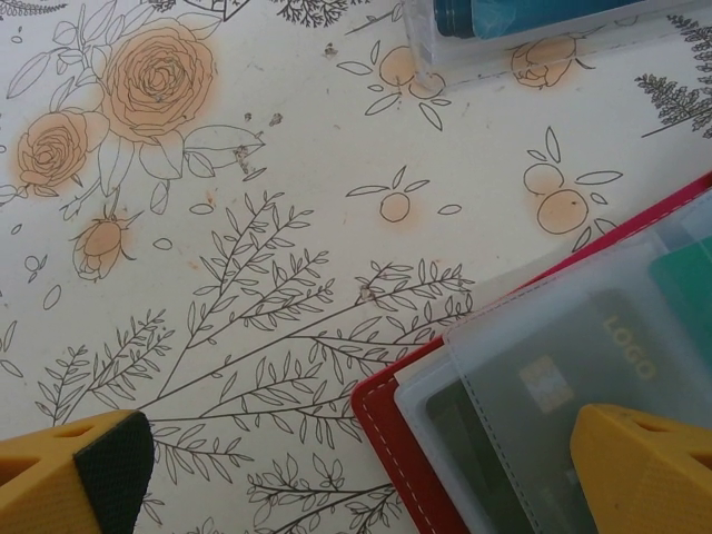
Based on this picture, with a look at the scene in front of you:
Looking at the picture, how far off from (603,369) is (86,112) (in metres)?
0.168

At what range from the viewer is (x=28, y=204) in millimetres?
142

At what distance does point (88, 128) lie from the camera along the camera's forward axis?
14.2cm

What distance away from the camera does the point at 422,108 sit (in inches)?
4.86

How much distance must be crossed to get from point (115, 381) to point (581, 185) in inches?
5.53

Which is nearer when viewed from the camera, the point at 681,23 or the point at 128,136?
the point at 681,23

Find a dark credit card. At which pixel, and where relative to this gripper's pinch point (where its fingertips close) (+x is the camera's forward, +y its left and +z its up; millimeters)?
[579, 356], offset (5, -50, 15)

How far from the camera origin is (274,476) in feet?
0.378

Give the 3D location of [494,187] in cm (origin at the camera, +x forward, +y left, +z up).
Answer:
(11.7, -3.8, 2.1)

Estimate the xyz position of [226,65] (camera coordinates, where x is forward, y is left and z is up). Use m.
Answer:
(0.137, 0.039, 0.064)

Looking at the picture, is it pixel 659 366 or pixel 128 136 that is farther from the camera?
pixel 128 136

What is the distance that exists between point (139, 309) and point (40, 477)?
0.229 feet

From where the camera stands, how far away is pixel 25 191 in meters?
0.143

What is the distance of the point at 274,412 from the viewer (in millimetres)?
118

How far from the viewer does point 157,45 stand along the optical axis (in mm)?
142

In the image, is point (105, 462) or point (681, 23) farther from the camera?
point (681, 23)

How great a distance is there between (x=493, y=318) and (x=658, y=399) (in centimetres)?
3.9

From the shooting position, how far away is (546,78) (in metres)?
0.119
